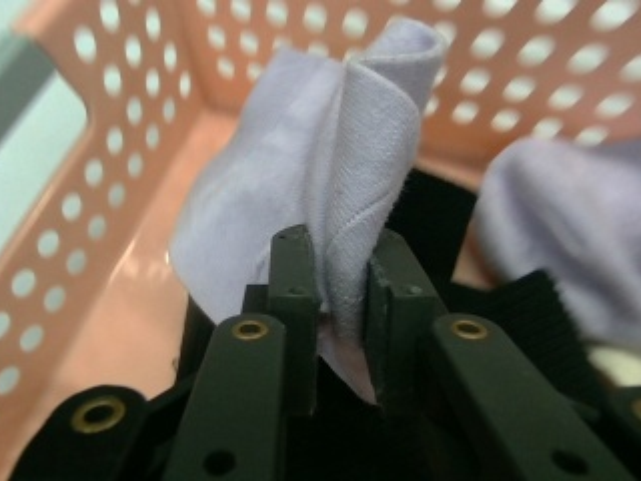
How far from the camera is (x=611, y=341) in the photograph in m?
0.135

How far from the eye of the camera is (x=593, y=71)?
5.50 inches

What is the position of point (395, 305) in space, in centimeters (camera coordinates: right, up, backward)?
(1.3, -1.1, -7.6)

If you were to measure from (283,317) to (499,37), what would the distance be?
11.9 centimetres

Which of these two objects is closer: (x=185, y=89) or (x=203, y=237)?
(x=203, y=237)

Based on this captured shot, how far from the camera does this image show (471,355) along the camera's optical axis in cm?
6.5

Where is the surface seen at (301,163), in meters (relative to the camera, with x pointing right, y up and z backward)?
(-0.005, 0.022, -0.122)

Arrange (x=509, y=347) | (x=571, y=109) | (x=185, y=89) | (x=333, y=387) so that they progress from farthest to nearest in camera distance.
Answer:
(x=185, y=89) > (x=571, y=109) > (x=333, y=387) > (x=509, y=347)

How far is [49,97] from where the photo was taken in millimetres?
228

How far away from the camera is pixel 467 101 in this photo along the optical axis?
165 mm

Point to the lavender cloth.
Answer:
[325,171]

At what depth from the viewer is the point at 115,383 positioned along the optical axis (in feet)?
0.516

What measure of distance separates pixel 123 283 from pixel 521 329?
0.144m

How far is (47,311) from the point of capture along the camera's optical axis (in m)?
0.147

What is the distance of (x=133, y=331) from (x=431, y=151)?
0.463 ft

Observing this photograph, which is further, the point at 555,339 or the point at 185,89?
the point at 185,89

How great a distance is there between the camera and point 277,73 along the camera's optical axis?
146 millimetres

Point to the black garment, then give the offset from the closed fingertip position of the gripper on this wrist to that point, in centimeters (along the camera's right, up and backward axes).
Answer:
(437, 215), offset (3.5, 1.5, -3.4)

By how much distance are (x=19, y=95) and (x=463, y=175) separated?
0.160 metres
